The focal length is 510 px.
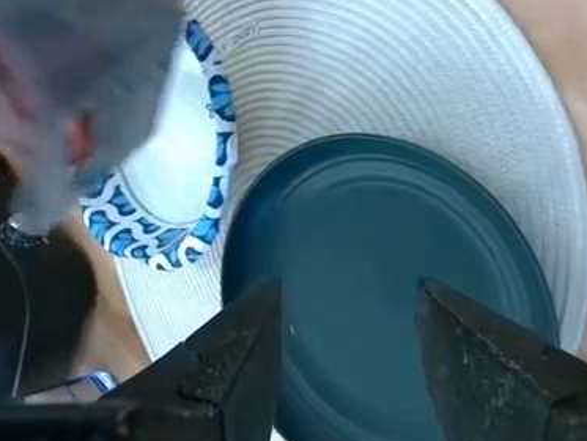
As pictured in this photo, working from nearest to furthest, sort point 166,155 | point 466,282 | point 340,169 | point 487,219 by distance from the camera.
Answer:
point 487,219 → point 466,282 → point 340,169 → point 166,155

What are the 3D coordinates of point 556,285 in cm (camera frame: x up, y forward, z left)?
(-3.0, 23.5, -12.3)

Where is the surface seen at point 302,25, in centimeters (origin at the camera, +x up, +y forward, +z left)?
(11.5, 29.8, -0.6)

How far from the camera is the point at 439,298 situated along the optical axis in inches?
3.69

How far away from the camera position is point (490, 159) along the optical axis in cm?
24.4

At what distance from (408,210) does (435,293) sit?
171 millimetres

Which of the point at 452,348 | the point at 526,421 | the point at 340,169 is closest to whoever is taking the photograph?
the point at 526,421

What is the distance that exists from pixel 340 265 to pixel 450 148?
92 mm

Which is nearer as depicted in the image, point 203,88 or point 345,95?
point 345,95

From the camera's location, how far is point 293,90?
1.012ft

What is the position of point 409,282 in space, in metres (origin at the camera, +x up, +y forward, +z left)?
(-0.033, 0.273, -0.062)

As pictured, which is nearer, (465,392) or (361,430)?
(465,392)

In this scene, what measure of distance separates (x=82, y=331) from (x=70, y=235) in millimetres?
95

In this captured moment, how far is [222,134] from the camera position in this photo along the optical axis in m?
0.291

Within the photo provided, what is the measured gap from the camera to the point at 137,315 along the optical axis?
442mm

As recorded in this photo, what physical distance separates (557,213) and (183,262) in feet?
0.717

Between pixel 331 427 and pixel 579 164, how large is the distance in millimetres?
202

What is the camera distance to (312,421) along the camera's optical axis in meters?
0.314

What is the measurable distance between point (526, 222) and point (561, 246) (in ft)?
0.060

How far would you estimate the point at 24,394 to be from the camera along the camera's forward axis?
19.29 inches

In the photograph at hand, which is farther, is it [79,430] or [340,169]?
[340,169]

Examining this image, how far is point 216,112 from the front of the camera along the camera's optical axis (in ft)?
0.954

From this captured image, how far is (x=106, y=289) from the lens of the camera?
18.52 inches
